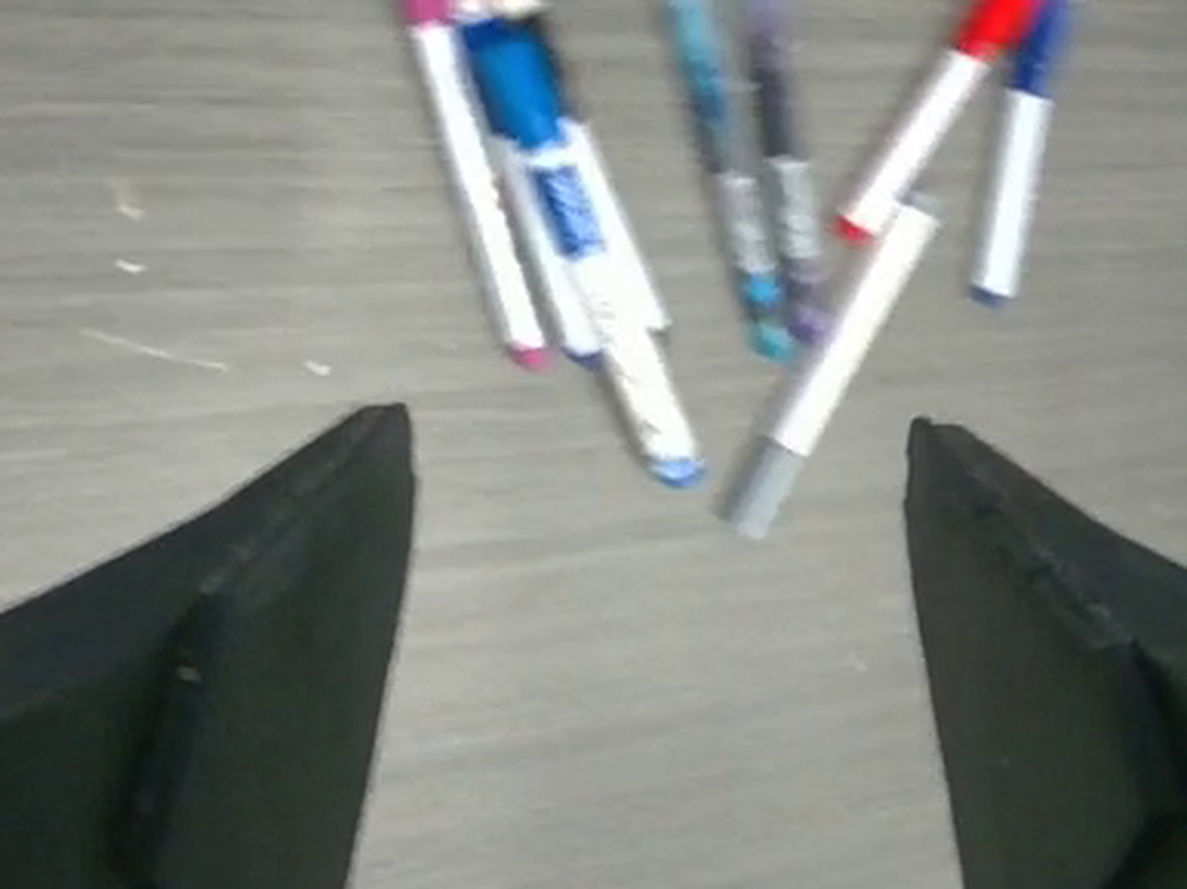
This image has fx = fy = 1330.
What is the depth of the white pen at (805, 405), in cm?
42.2
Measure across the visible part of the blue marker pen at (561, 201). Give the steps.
Real size ≈ 14.6 cm
Endpoints: (493, 28), (674, 485)
Size in the image = √((674 − 493)² + (485 − 28)²) = 492 px
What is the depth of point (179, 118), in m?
0.343
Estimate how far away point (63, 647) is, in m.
0.078
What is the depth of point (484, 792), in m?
0.403
